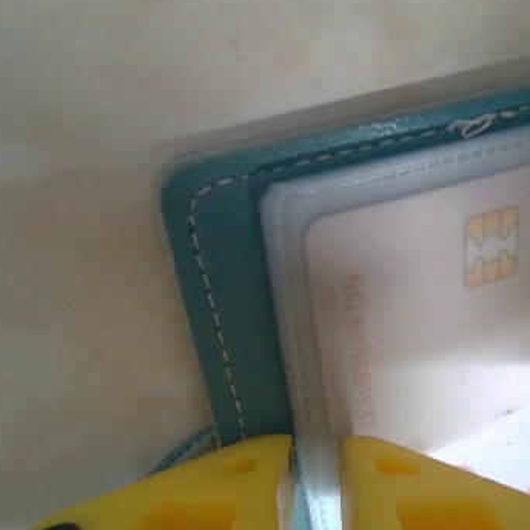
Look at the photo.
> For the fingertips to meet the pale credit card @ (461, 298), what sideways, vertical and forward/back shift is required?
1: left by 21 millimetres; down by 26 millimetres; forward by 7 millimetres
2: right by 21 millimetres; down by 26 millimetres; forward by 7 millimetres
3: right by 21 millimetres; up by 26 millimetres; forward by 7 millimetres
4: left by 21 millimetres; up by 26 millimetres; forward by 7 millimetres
3
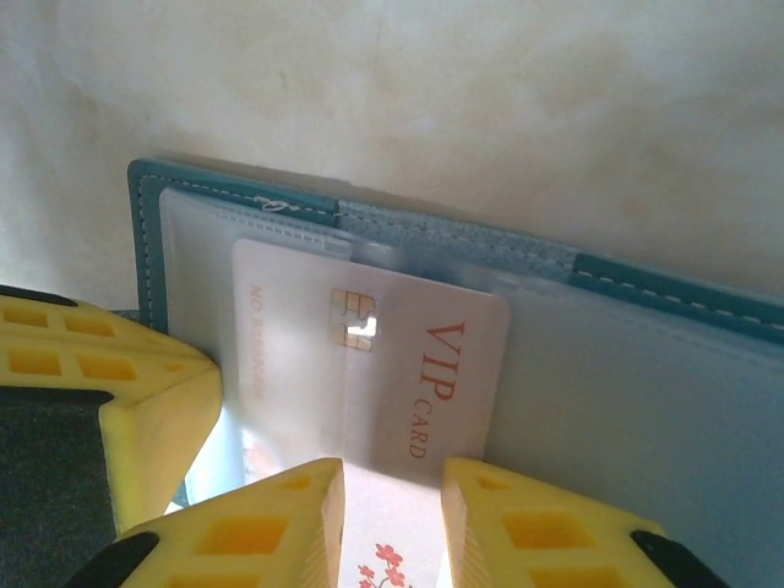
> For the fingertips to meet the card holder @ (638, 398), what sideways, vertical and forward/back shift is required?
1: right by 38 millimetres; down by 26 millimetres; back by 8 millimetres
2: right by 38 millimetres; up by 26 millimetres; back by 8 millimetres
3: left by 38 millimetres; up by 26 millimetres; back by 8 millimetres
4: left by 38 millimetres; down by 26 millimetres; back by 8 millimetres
2
